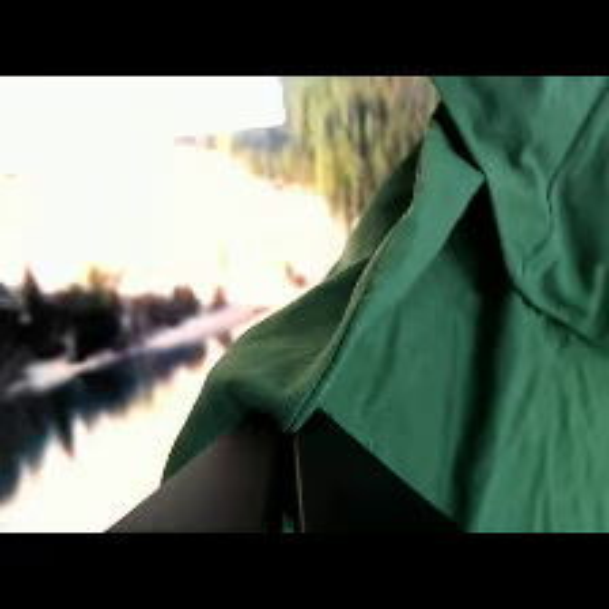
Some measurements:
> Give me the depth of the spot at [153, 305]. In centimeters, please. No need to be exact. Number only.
29
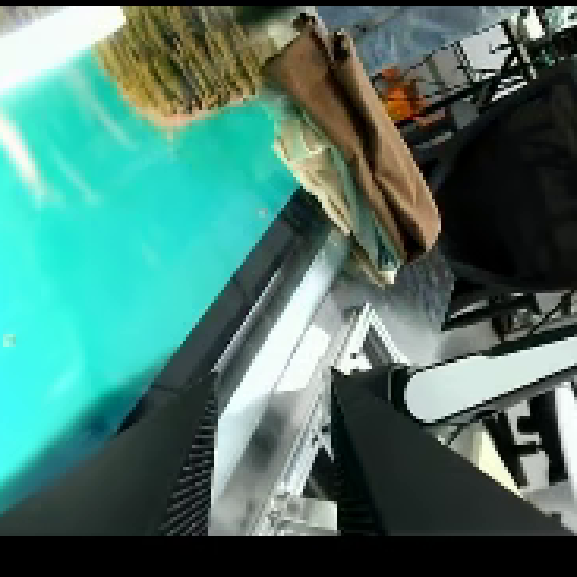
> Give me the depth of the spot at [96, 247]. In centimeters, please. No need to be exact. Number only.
65
